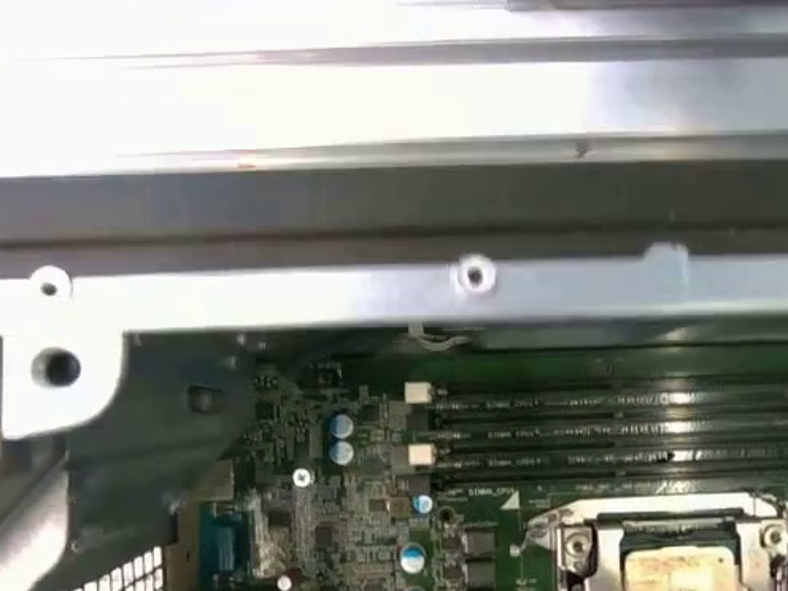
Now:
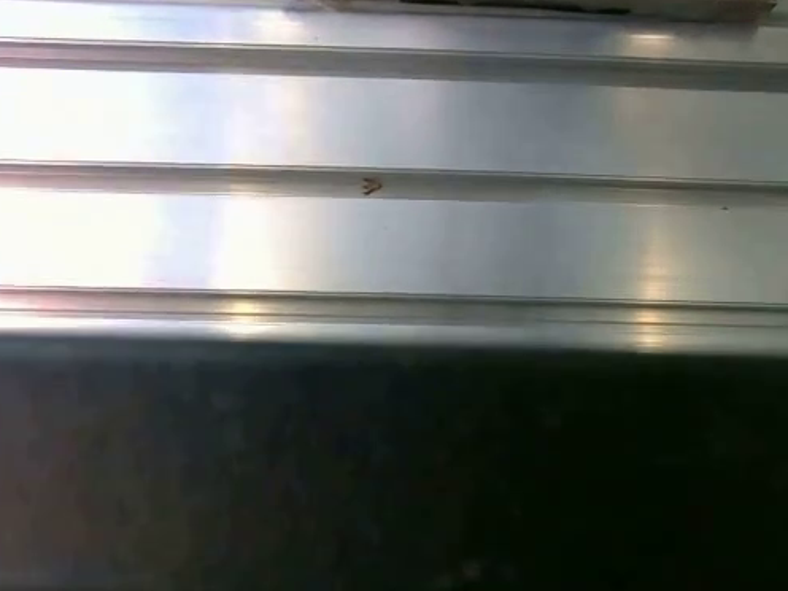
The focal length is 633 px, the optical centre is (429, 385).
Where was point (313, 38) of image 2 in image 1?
[537, 32]
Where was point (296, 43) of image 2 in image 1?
[523, 36]
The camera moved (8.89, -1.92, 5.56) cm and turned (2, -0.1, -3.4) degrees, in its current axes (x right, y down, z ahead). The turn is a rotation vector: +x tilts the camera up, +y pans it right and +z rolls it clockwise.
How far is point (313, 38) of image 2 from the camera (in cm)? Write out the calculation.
Same point in image 1: (537, 32)
Lens distortion: small
Corrected for the turn = (537, 32) rotated by (-2, 0.1, 3.4) degrees = (556, 67)
Disparity in x = 556 − 313 = 243 px
Pixels from centre = 556 − 429 = 127 px
Depth = (focal length × move right − pixels from centre × move ahead) ÷ disparity = (633 × 8.89 − 127 × 5.56) ÷ 243 = (5627.37 − 706.12) ÷ 243 = 4921.25 ÷ 243 = 20.3 cm
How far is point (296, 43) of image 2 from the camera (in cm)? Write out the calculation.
Same point in image 1: (523, 36)
Lens distortion: small
Corrected for the turn = (523, 36) rotated by (-2, 0.1, 3.4) degrees = (542, 70)
Disparity in x = 542 − 296 = 246 px
Pixels from centre = 542 − 429 = 113 px
Depth = (focal length × move right − pixels from centre × move ahead) ÷ disparity = (633 × 8.89 − 113 × 5.56) ÷ 246 = (5627.37 − 628.28) ÷ 246 = 4999.09 ÷ 246 = 20.3 cm
